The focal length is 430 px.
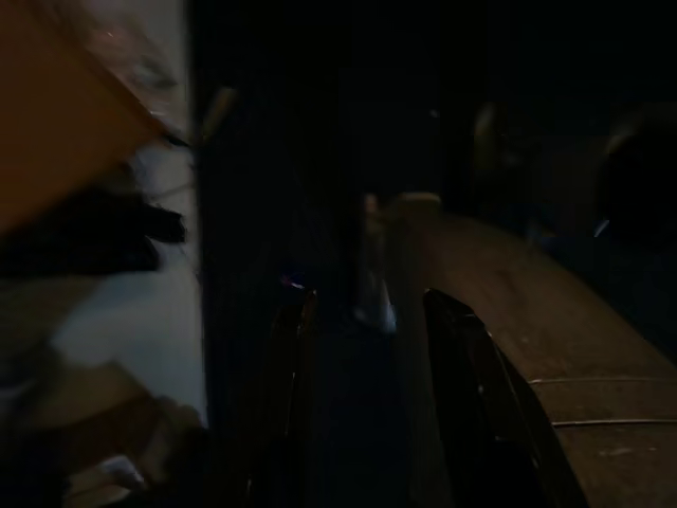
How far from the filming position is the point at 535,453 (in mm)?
64

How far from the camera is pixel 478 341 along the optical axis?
8.6 cm

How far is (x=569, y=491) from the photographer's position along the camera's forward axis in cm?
6.2

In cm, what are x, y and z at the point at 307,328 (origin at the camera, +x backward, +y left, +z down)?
(-8.9, 0.7, 1.6)

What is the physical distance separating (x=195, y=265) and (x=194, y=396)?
0.262 m

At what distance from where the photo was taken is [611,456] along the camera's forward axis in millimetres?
106

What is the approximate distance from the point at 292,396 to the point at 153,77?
0.616 meters

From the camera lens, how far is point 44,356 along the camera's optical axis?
0.791 m

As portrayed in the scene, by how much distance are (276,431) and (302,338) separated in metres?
0.020

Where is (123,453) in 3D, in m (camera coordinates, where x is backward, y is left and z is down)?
(-0.754, 0.387, 0.358)

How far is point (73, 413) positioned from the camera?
81.2cm

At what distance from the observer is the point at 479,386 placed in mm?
75

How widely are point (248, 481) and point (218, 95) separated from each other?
0.625m

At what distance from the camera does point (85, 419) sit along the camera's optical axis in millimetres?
811

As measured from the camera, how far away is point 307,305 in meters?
0.096

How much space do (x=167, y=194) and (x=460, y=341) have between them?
633mm

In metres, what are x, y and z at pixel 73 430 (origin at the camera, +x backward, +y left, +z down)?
(-0.801, 0.505, 0.336)
